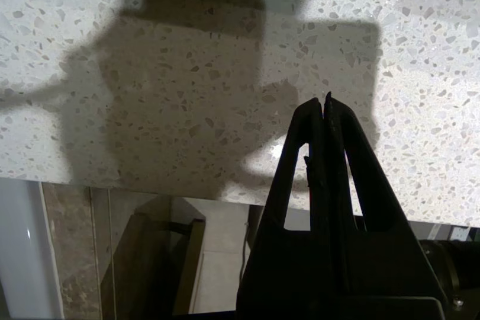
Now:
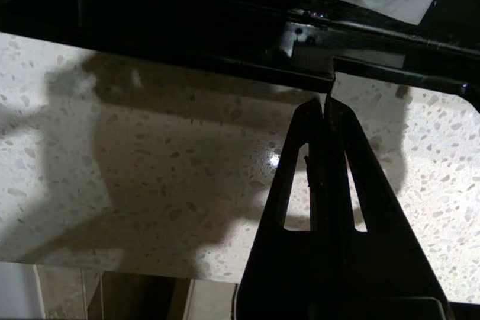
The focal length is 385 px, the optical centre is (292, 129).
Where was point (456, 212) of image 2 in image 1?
[453, 128]
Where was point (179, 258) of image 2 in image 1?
[198, 177]
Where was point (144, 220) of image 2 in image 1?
[166, 137]
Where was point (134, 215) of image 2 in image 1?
[157, 131]
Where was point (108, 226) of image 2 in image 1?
[132, 143]
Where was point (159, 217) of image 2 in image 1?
[179, 133]
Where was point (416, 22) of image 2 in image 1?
out of view
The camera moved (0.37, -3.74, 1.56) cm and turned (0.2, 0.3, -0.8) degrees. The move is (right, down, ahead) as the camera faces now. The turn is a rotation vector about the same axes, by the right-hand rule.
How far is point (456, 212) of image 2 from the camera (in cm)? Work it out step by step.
Same point in image 1: (453, 128)
Lens distortion: small
With the camera's turn undone = (453, 128) rotated by (-0.2, -0.3, 0.8) degrees = (451, 132)
Parallax in y = 132 - 212 = -80 px
Pixels from centre = 132 - 129 = 3 px
Depth = (focal length × move down - pixels from centre × move ahead) / parallax = (385 × (-3.74) - 3 × 1.56) / (-80) = (-1439.9 - 4.68) / (-80) = -1444.58 / (-80) = 18.1 cm
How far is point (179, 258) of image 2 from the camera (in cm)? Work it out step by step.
Same point in image 1: (198, 177)
Lens distortion: small
With the camera's turn undone = (198, 177) rotated by (-0.2, -0.3, 0.8) degrees = (195, 177)
Parallax in y = 177 - 258 = -81 px
Pixels from centre = 177 - 129 = 48 px
Depth = (focal length × move down - pixels from centre × move ahead) / parallax = (385 × (-3.74) - 48 × 1.56) / (-81) = (-1439.9 - 74.88) / (-81) = -1514.78 / (-81) = 18.7 cm
